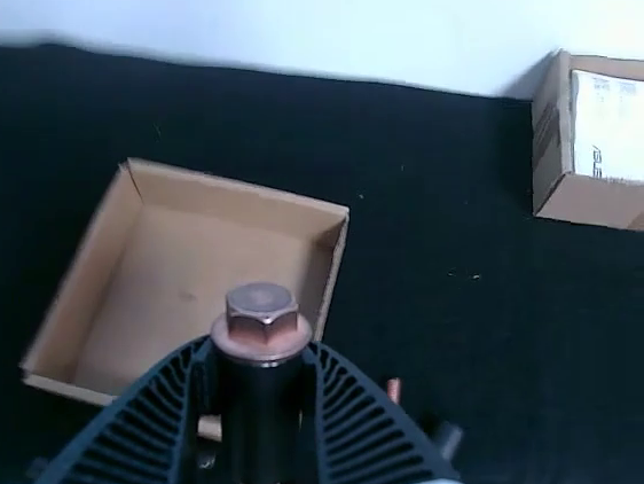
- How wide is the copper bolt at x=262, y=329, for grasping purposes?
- 2.0 cm
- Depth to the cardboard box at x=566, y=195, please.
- 33.9 cm
